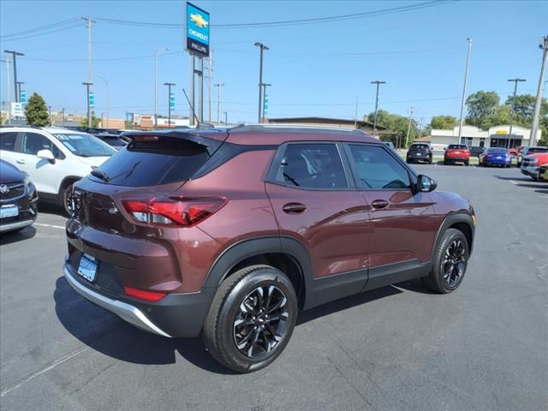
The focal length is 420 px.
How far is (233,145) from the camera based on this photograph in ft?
9.84

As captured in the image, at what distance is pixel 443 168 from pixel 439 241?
25.2m

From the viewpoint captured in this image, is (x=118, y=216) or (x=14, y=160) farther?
(x=14, y=160)

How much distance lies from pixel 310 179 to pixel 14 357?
269 cm

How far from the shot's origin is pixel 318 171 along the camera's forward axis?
3.44 m

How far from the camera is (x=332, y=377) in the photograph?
2998mm

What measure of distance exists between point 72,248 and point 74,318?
925mm

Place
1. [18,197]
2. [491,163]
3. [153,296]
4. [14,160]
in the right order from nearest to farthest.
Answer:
[153,296] → [18,197] → [14,160] → [491,163]

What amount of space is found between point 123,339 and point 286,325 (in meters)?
1.43

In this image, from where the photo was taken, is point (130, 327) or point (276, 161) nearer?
point (276, 161)

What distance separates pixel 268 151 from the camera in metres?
3.15

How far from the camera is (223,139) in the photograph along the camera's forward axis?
3.00 meters

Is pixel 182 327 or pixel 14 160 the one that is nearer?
pixel 182 327

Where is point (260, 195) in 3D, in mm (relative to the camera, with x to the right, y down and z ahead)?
(-94, -69, 2949)

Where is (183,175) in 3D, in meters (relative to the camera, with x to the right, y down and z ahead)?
(-0.61, -0.20, 2.81)

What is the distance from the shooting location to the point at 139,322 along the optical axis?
8.82 feet

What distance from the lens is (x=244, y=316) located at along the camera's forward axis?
2.93 meters

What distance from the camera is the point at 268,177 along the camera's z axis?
10.1ft

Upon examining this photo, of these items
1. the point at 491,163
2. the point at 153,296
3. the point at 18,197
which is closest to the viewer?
the point at 153,296

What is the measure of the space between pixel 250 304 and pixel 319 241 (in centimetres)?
72

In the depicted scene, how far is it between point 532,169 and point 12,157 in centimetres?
1952

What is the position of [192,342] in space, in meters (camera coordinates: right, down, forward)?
(-0.69, 1.15, 3.51)

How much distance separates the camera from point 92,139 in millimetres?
9359
